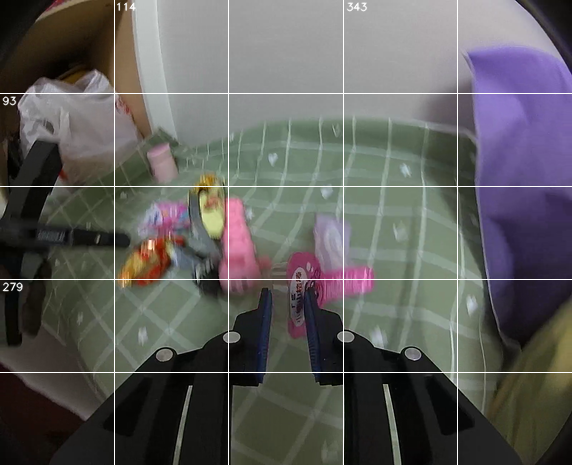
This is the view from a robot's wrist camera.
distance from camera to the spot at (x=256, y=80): 0.277 m
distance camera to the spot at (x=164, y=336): 0.167 m
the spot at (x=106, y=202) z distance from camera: 0.322 m
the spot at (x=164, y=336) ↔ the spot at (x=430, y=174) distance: 0.335 m
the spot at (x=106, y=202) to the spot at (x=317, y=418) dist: 0.469 m
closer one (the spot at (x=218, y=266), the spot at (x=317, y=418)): The spot at (x=317, y=418)
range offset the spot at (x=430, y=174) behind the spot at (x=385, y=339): 0.066 m
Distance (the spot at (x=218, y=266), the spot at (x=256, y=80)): 0.286 m
